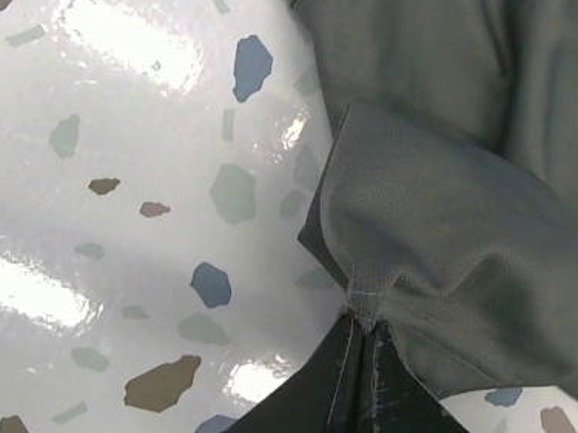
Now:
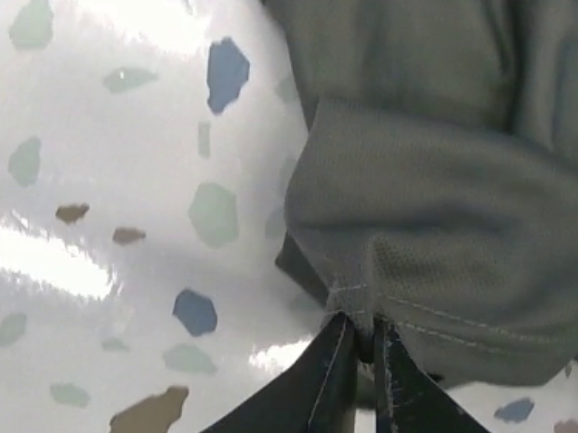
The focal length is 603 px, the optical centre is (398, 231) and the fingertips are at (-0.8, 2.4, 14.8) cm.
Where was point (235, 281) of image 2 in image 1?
[249, 256]
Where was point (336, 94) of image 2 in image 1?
[357, 95]
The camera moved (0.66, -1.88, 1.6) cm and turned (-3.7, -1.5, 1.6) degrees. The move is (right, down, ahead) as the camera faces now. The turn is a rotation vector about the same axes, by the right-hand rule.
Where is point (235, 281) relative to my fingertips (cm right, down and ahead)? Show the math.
Match in image 1: (249, 256)
Lens distortion: small
With the camera's turn undone = (249, 256) rotated by (3.7, 1.5, -1.6) degrees = (266, 221)
Disparity in y = 221 - 281 = -60 px
Pixels from centre = 221 - 231 = -10 px
Depth = (focal length × move down - pixels from centre × move ahead) / disparity = (603 × (-1.88) - (-10) × 1.6) / (-60) = (-1133.64 - (-16)) / (-60) = -1117.64 / (-60) = 18.6 cm
Right of the camera = (x - centre x) × depth / focal length = (235 - 398) × 18.6 / 603 = -5.0 cm
Down from the camera = (y - centre y) × depth / focal length = (281 - 231) × 18.6 / 603 = 1.5 cm
From the fingertips = (right, down, depth) - fingertips = (-5.0, 1.5, 18.6) - (-0.8, 2.4, 14.8) = (-4.2, -0.9, 3.8) cm
If I closed now, would that point be between the fingertips? no
